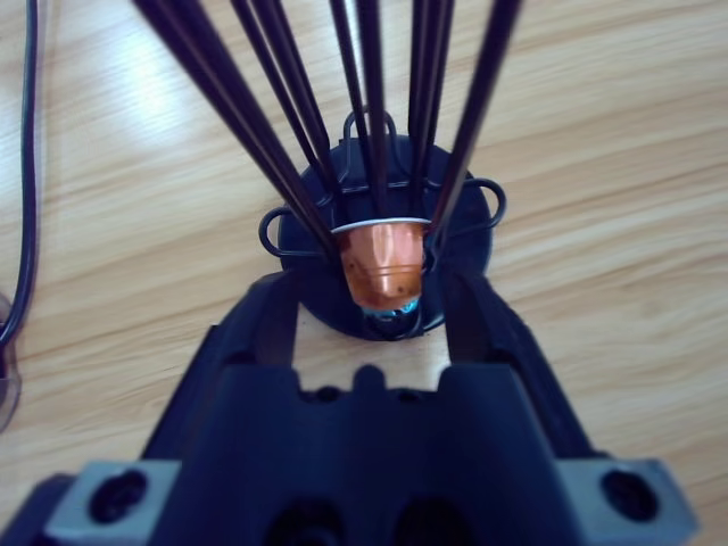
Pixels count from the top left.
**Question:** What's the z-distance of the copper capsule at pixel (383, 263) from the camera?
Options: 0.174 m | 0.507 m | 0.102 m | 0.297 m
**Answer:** 0.102 m

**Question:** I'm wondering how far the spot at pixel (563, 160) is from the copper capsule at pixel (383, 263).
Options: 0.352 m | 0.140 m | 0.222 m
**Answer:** 0.140 m

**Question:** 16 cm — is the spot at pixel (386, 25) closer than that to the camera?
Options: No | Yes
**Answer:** No

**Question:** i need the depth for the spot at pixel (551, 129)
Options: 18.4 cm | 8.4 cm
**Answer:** 18.4 cm

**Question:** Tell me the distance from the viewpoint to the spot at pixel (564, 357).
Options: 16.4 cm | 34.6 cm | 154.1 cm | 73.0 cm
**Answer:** 16.4 cm

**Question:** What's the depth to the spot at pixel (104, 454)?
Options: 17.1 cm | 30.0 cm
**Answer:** 17.1 cm

